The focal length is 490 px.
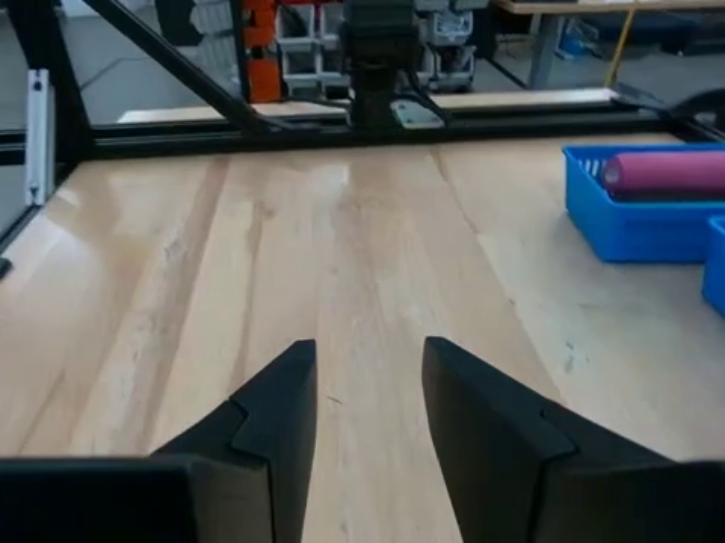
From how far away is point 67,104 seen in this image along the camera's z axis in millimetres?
529

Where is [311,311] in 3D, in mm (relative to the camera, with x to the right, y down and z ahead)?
(-38, 29, 351)

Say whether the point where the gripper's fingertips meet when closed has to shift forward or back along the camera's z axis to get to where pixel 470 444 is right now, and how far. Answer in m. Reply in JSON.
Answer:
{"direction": "back", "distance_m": 0.030}

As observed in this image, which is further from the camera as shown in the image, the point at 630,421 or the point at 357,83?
the point at 357,83

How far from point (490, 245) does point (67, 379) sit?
33.6 cm

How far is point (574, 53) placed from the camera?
11.748 feet

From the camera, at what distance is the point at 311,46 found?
6.779 feet

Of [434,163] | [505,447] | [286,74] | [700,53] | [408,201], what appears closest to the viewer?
[505,447]

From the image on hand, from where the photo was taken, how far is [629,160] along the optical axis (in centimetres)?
42.0

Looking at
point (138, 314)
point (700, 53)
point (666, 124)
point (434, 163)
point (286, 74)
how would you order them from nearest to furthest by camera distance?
point (138, 314) < point (434, 163) < point (666, 124) < point (286, 74) < point (700, 53)

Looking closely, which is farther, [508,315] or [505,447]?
[508,315]

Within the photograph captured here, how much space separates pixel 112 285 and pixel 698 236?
18.13 inches

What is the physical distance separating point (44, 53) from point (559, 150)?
59.1 cm

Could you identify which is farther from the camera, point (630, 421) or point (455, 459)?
point (630, 421)

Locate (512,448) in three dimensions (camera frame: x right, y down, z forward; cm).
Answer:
(2.0, 2.4, 6.6)

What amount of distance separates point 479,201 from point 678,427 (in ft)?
0.876

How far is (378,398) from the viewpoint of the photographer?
28.9cm

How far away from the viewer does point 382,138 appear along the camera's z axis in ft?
1.952

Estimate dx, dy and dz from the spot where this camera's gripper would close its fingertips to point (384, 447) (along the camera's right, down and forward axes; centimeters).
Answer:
(1.0, 7.6, 15.3)

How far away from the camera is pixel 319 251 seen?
16.33 inches

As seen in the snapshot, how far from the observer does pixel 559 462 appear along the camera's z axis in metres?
0.058

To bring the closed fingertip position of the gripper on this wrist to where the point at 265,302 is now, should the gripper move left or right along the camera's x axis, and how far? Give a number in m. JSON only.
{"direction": "left", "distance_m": 0.074}

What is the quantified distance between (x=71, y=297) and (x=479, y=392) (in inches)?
14.70

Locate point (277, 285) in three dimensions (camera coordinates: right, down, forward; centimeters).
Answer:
(-6.7, 1.1, 37.5)

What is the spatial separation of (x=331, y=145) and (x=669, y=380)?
424 mm

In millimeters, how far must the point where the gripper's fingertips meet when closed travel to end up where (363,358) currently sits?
209

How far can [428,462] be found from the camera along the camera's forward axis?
256 millimetres
